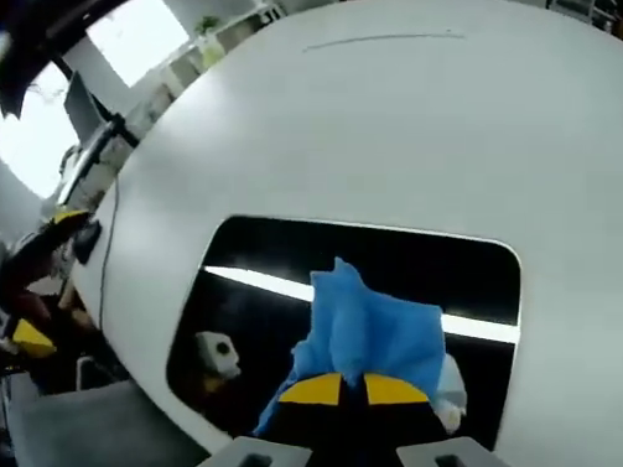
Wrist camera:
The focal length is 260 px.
Which has the larger distance to the camera, the spot at pixel 177,300 or the spot at pixel 188,430?
A. the spot at pixel 177,300
B. the spot at pixel 188,430
A
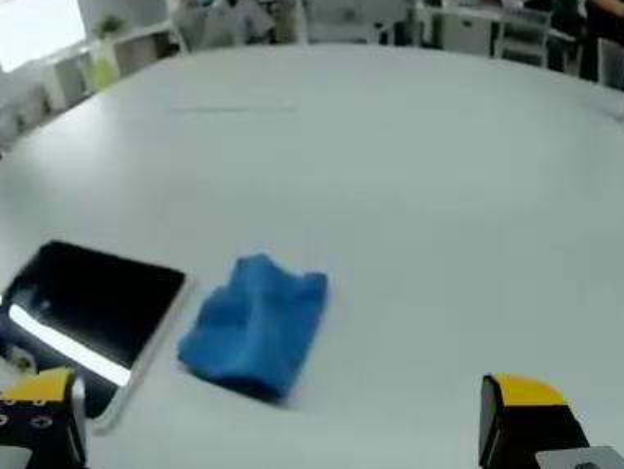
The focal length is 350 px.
Which has the larger distance to the camera, the spot at pixel 38,30 or the spot at pixel 56,217?
A. the spot at pixel 38,30
B. the spot at pixel 56,217
A
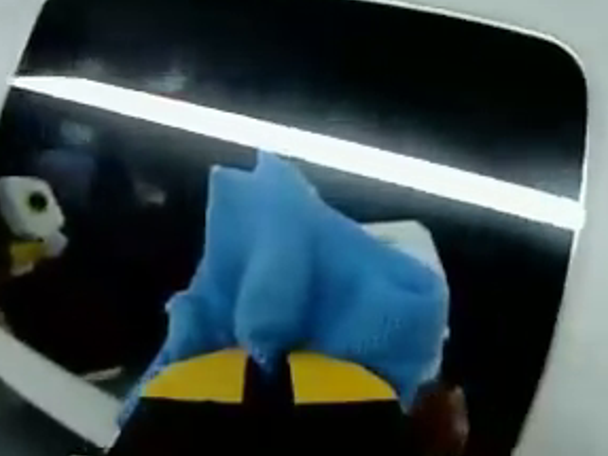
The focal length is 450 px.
Which has the larger distance to the camera, the spot at pixel 43,418 or the spot at pixel 380,249?
A. the spot at pixel 380,249
B. the spot at pixel 43,418
B
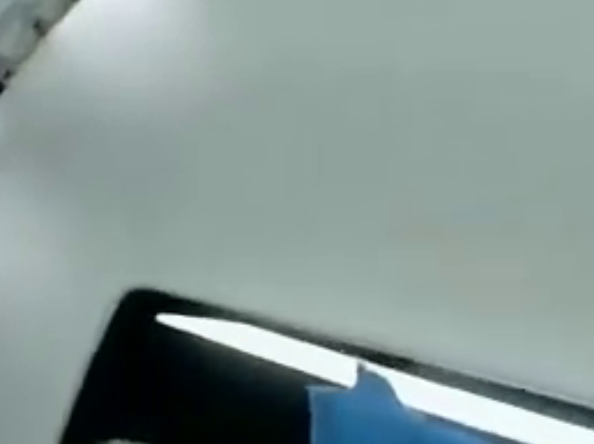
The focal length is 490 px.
Which has the larger distance to the camera, the spot at pixel 427,325 or the spot at pixel 44,284?
A. the spot at pixel 427,325
B. the spot at pixel 44,284
B
